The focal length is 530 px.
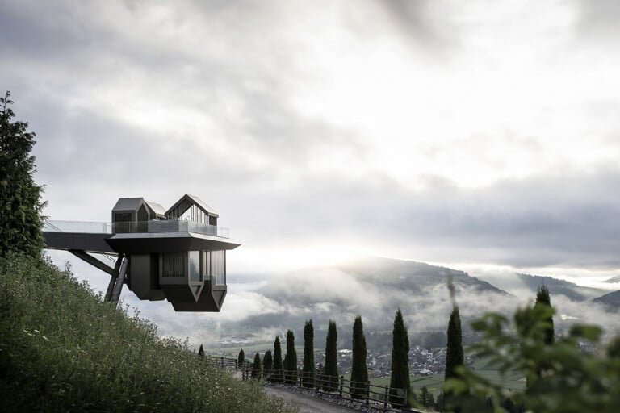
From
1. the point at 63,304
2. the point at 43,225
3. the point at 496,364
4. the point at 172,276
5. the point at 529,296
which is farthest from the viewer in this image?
the point at 172,276

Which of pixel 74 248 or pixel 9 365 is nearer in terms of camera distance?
pixel 9 365

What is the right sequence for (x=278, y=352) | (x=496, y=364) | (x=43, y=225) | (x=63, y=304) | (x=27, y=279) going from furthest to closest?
1. (x=278, y=352)
2. (x=43, y=225)
3. (x=27, y=279)
4. (x=63, y=304)
5. (x=496, y=364)

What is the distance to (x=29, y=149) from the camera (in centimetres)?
2136

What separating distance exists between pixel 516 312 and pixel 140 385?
33.0 ft

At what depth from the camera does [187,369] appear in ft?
44.7

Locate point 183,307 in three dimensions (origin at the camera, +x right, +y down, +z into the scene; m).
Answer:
(-8.08, 6.48, 33.59)

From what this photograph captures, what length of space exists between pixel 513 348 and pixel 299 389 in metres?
30.2

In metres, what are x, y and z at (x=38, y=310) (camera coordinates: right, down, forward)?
(-7.43, 2.84, 14.37)

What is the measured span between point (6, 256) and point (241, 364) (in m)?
24.5

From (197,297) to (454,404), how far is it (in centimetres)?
3108

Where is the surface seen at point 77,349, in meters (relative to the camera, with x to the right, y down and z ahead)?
(-5.23, 3.22, 11.80)

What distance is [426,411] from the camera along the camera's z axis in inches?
781

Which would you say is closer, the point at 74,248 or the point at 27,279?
the point at 27,279

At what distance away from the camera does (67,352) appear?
11.6 metres

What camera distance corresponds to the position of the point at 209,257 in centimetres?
3372

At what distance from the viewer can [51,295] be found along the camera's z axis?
16.7 meters

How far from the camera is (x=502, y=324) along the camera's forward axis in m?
2.71

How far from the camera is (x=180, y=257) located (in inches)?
1224

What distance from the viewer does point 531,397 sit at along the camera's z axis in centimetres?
272

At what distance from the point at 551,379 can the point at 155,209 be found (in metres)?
32.8

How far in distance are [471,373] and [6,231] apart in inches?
843

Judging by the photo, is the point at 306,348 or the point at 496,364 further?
the point at 306,348
